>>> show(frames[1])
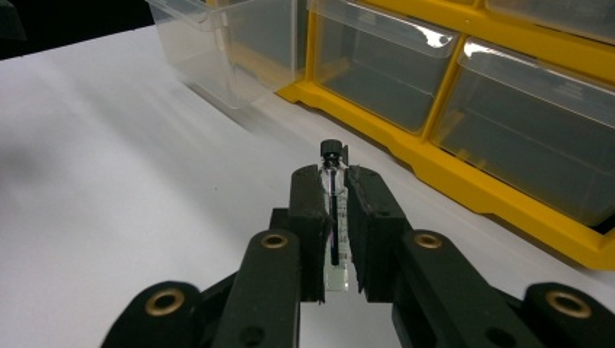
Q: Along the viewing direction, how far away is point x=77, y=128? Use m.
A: 0.271
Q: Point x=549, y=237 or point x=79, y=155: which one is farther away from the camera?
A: point x=79, y=155
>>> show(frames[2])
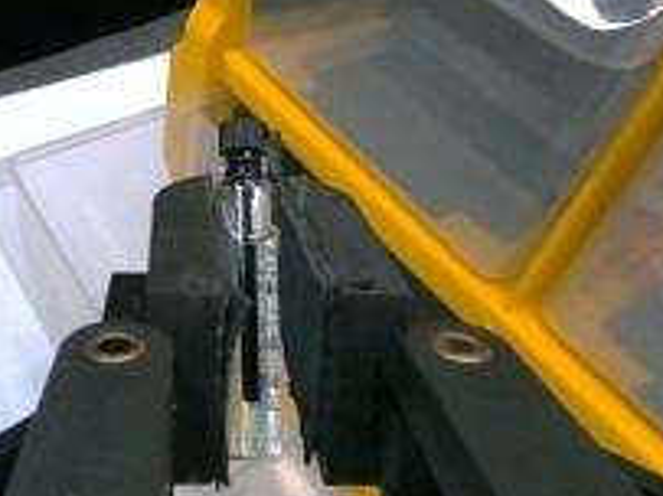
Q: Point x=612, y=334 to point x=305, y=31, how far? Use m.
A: 0.112
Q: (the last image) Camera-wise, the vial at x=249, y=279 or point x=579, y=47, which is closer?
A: vial at x=249, y=279
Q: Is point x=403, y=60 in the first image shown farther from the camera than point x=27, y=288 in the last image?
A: yes
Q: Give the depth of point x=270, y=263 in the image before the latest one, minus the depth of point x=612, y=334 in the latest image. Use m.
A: -0.109
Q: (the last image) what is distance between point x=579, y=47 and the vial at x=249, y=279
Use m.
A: 0.077
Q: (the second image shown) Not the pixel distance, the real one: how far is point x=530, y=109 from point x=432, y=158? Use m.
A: 0.032
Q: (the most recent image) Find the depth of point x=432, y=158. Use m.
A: 0.188
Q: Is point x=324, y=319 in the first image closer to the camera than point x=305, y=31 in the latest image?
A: yes
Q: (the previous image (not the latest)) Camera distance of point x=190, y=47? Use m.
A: 0.251
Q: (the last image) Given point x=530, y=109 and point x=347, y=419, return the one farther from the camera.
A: point x=530, y=109
